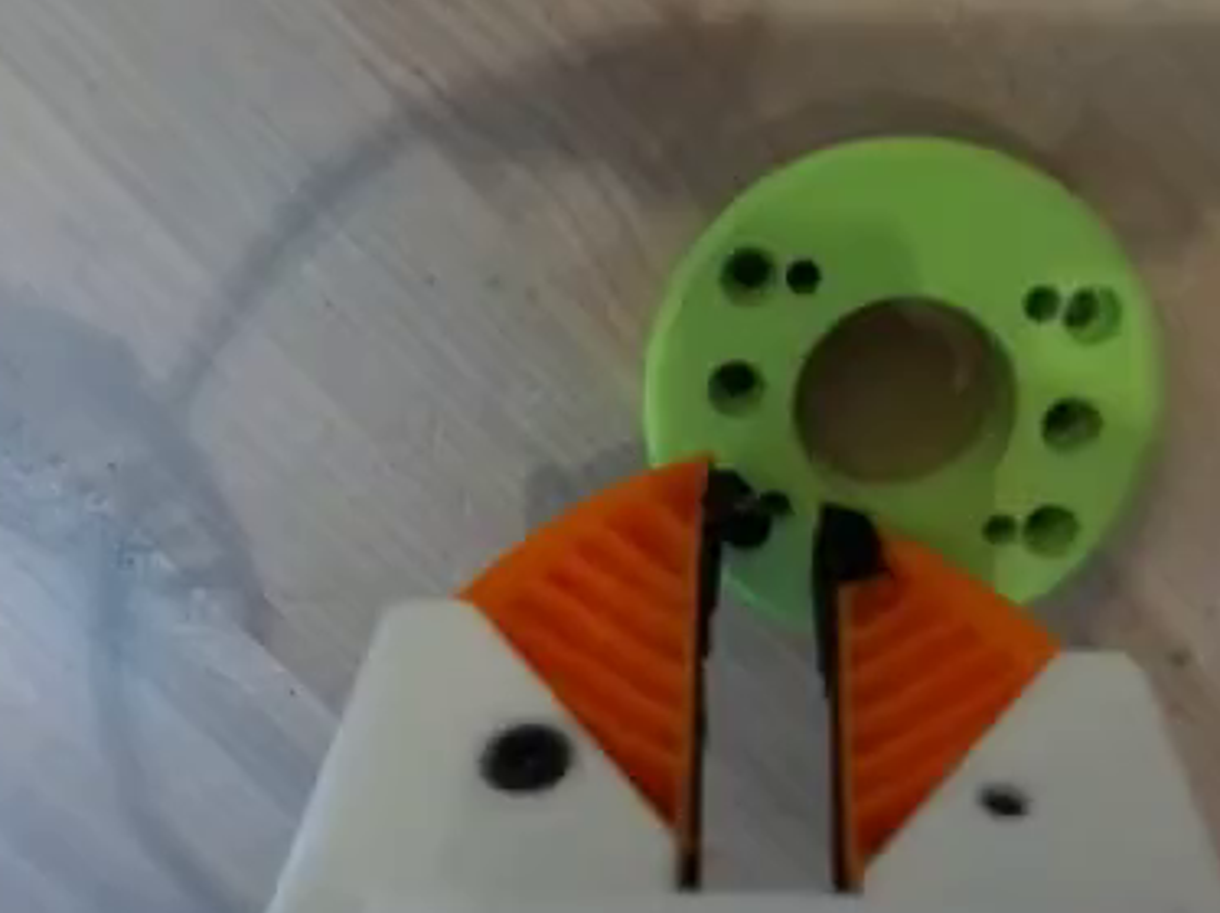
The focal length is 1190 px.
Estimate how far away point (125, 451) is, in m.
0.220
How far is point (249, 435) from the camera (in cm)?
22.0
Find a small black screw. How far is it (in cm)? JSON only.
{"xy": [513, 774], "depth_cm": 12.7}
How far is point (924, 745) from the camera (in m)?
0.139
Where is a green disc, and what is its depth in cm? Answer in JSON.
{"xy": [905, 350], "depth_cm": 21.6}
